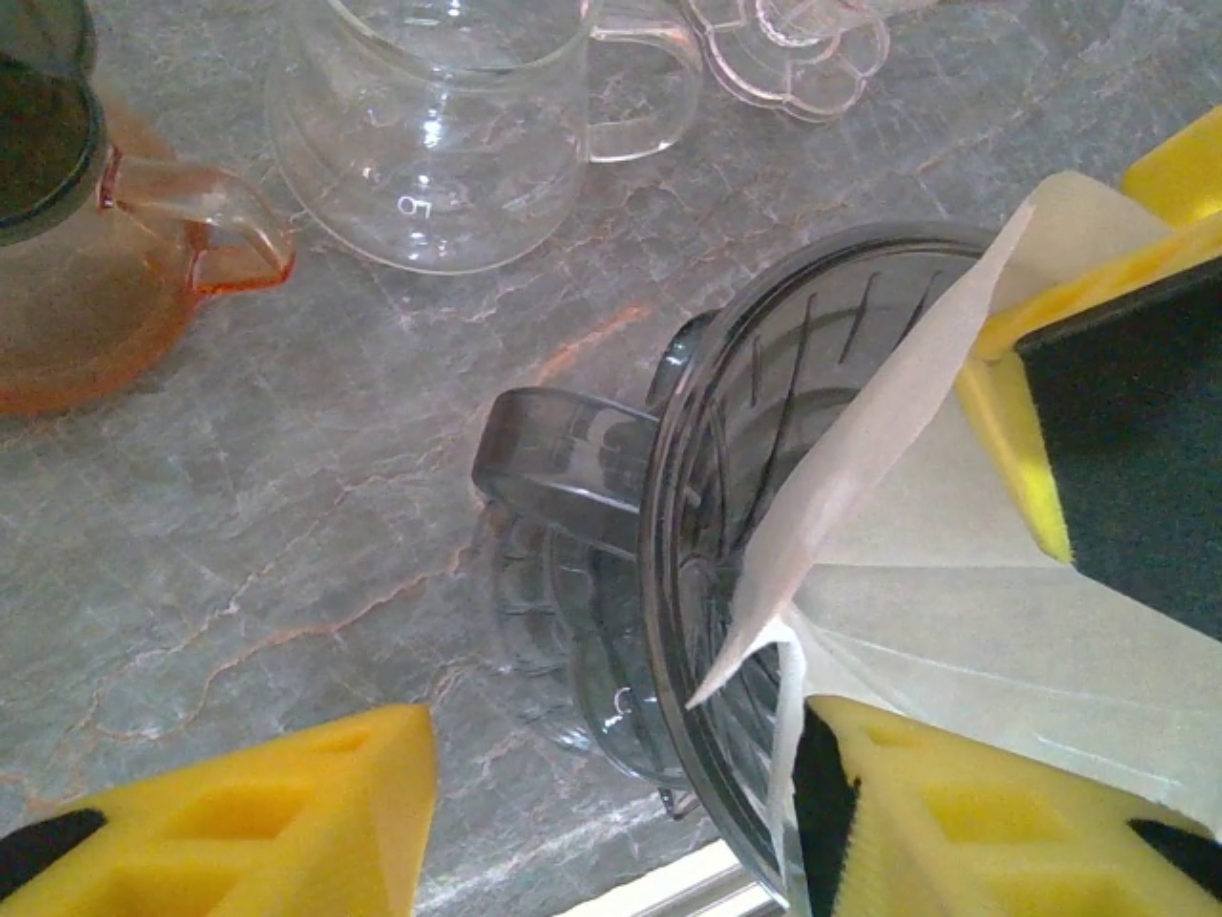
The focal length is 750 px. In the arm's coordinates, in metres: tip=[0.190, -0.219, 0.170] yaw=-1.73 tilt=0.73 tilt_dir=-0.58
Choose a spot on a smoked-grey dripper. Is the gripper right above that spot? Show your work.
Smoked-grey dripper: at (745, 402)
Where the gripper would land: (450, 666)
Error right in the picture ≈ 0.023 m
Error up in the picture ≈ 0.045 m
Picture right, in the arm's axes = (cos(yaw), sin(yaw)) = (cos(-1.73), sin(-1.73)) = (-0.159, -0.987)
Picture up, in the arm's axes = (-sin(yaw), cos(yaw)) = (0.987, -0.159)
Move = error right × picture right + error up × picture up = 0.023 × (-0.159, -0.987) + 0.045 × (0.987, -0.159) = (0.041, -0.030) m
Goal = tip + move = (0.190, -0.219) + (0.041, -0.030) = (0.231, -0.249) m
Length of the move = √(0.041² + (-0.030)²) = 0.051 m
Lined up (within 0.02 m)? 0.051 ≥ 0.02, so no
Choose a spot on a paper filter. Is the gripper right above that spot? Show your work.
Paper filter: at (955, 574)
Where the gripper would land: (450, 666)
Error right in the picture ≈ 0.072 m
Error up in the picture ≈ 0.022 m
Picture right, in the arm's axes = (cos(yaw), sin(yaw)) = (cos(-1.73), sin(-1.73)) = (-0.159, -0.987)
Picture up, in the arm's axes = (-sin(yaw), cos(yaw)) = (0.987, -0.159)
Move = error right × picture right + error up × picture up = 0.072 × (-0.159, -0.987) + 0.022 × (0.987, -0.159) = (0.010, -0.075) m
Goal = tip + move = (0.190, -0.219) + (0.010, -0.075) = (0.200, -0.294) m
Length of the move = √(0.010² + (-0.075)²) = 0.076 m
Lined up (within 0.02 m)? 0.076 ≥ 0.02, so no
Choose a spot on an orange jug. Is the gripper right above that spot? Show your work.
Orange jug: at (134, 287)
Where the gripper would land: (450, 666)
Error right in the picture ≈ -0.098 m
Error up in the picture ≈ 0.114 m
Picture right, in the arm's axes = (cos(yaw), sin(yaw)) = (cos(-1.73), sin(-1.73)) = (-0.159, -0.987)
Picture up, in the arm's axes = (-sin(yaw), cos(yaw)) = (0.987, -0.159)
Move = error right × picture right + error up × picture up = -0.098 × (-0.159, -0.987) + 0.114 × (0.987, -0.159) = (0.128, 0.079) m
Goal = tip + move = (0.190, -0.219) + (0.128, 0.079) = (0.318, -0.140) m
Length of the move = √(0.128² + 0.079²) = 0.150 m
Lined up (within 0.02 m)? 0.150 ≥ 0.02, so no
